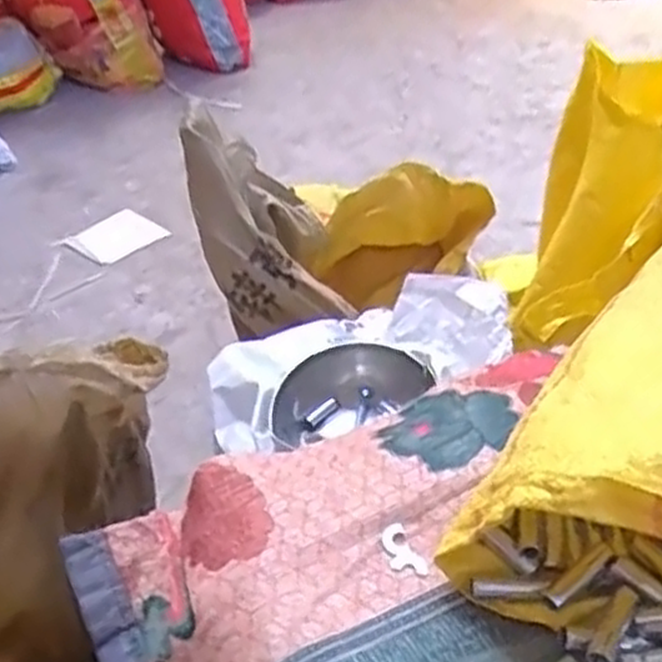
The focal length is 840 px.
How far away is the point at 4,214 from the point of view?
5.237ft

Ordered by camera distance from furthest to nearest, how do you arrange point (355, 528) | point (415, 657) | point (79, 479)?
point (79, 479) → point (355, 528) → point (415, 657)

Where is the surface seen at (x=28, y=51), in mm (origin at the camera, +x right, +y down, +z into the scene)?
(-675, -622, 1873)

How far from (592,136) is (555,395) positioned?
0.712 m

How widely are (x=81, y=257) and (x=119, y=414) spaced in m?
0.908

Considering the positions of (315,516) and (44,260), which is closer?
(315,516)

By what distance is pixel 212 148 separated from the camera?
977mm

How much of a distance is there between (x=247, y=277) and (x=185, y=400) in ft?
1.006

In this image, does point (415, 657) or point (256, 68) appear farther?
point (256, 68)

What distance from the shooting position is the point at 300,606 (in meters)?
0.415

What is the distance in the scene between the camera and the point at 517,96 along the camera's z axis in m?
1.916

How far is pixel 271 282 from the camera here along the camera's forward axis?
3.478ft

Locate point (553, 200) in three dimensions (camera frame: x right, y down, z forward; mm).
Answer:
(305, -178, 1161)

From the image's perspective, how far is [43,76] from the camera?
1.916 metres

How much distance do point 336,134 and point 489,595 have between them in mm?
1613

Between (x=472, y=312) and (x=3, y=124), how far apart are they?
55.30 inches

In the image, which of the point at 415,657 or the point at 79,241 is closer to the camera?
the point at 415,657

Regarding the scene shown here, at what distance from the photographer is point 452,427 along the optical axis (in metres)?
0.513

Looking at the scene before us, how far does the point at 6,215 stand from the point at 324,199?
27.87 inches

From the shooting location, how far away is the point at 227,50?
2101 mm

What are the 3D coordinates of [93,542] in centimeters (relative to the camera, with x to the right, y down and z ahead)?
(-13.8, 12.3, 47.7)

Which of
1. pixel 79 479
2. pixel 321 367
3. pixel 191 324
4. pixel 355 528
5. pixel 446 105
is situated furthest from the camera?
pixel 446 105

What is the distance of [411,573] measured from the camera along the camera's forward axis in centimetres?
43.1
